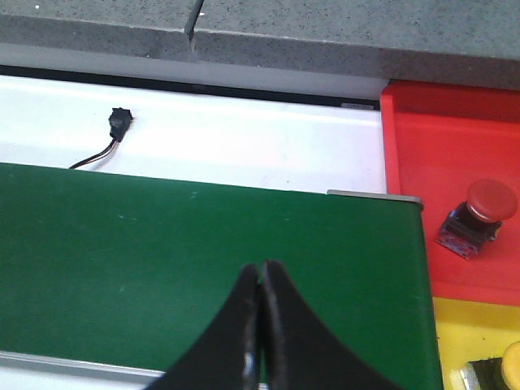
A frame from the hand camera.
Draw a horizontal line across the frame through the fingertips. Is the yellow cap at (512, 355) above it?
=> No.
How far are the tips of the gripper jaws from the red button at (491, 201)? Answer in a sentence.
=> Right now, the red button at (491, 201) is 10.9 inches from the gripper tips.
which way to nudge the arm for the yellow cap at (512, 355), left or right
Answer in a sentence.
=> To center on the yellow cap at (512, 355), the arm must translate right.
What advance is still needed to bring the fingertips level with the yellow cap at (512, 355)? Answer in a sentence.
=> The axial distance from the jaws to the yellow cap at (512, 355) is 4.2 inches.
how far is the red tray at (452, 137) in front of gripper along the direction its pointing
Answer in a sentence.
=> For the fingertips to be even with the red tray at (452, 137), the arm must advance 14.0 inches.
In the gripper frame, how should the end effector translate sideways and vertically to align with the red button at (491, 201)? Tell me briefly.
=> It's 7.2 inches to the right and 2.1 inches down.
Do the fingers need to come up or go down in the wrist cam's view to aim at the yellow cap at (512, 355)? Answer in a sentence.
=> As shown by the wrist cam, the gripper reaches the yellow cap at (512, 355) in aim by moving down.
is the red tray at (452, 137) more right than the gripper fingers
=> yes
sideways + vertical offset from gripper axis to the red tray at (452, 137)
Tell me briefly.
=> You'd move 8.5 inches to the right and 1.6 inches down.
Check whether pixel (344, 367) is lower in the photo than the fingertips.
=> Yes.
